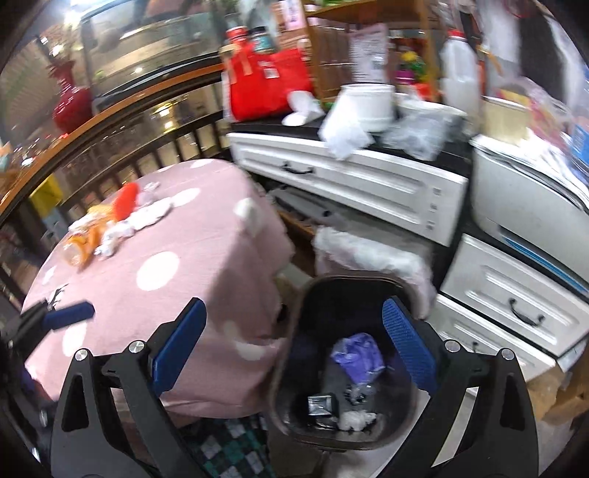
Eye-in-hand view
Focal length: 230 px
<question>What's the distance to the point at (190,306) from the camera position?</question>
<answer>Roughly 3.8 inches.</answer>
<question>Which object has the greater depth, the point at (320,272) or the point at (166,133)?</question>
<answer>The point at (166,133).</answer>
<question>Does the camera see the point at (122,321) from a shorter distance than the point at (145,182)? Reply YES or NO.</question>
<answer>YES.</answer>
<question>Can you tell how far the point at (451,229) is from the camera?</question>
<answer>Roughly 13.4 inches.</answer>
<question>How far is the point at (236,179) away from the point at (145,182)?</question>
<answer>Roughly 15.8 inches.</answer>
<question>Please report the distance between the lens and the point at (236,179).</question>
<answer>Roughly 16.2 inches.</answer>
